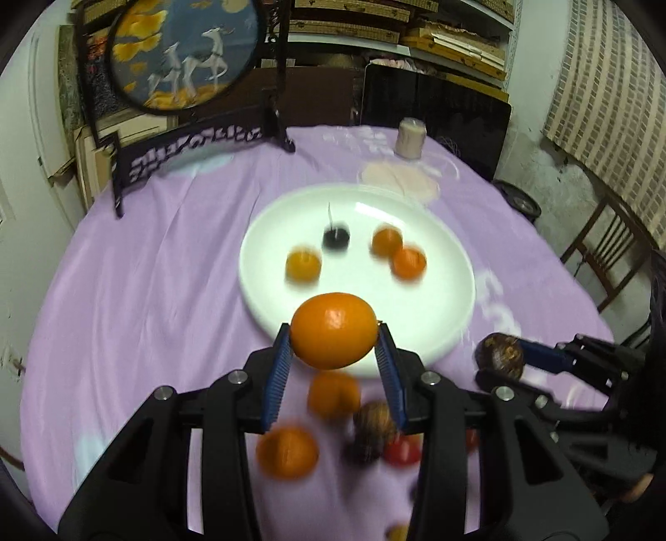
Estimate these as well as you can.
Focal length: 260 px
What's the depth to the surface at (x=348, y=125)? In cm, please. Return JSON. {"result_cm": 113.4}
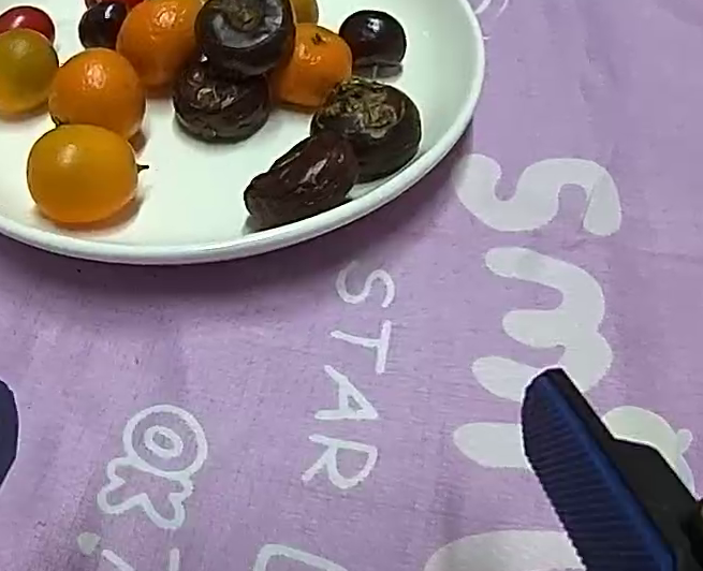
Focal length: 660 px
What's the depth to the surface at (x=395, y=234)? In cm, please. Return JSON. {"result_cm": 24.7}
